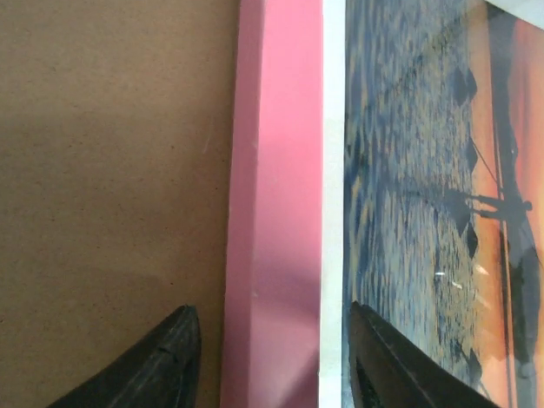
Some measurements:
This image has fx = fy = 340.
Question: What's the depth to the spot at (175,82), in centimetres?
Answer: 10.5 cm.

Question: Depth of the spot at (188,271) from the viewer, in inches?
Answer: 3.9 in.

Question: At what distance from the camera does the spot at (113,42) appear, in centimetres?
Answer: 9.9 cm.

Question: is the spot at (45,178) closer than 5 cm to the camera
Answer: No.

